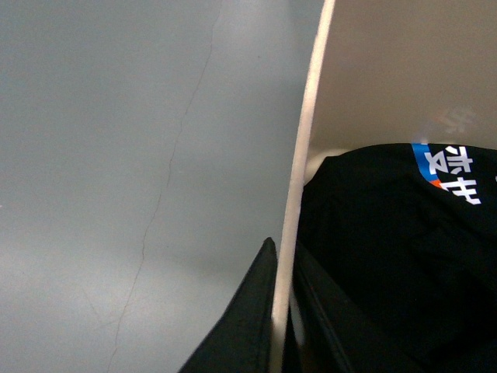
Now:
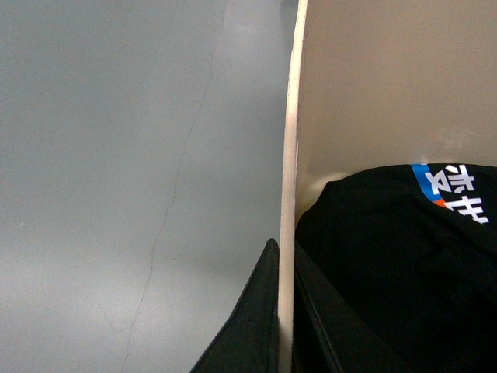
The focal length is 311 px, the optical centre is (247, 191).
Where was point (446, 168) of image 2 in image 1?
[446, 149]
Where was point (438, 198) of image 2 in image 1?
[434, 178]
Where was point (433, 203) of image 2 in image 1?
[430, 183]
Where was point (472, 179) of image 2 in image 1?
[470, 161]
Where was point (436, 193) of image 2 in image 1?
[433, 173]
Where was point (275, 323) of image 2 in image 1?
on the gripper
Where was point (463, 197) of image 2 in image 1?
[459, 178]
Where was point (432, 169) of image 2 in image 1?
[432, 149]
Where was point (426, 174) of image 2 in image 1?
[426, 154]
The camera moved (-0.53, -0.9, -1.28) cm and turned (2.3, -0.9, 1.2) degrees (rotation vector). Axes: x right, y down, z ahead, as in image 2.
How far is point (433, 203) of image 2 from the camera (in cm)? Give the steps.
In image 1: (430, 183)
Lens distortion: small
Corrected for the turn = (430, 183) rotated by (-2.3, 0.9, -1.2) degrees = (436, 192)
Disparity in y = 192 - 203 = -11 px
Pixels from centre = 192 - 191 = 1 px
Depth = (focal length · move down - pixels from centre · move ahead) / disparity = (311 · (-0.9) - 1 · (-1.28)) / (-11) = (-279.9 - (-1.28)) / (-11) = -278.62 / (-11) = 25.3 cm
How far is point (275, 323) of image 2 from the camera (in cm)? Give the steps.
In image 1: it moves with the camera, so can't triangulate
Depth by eye ≈ 6.7 cm
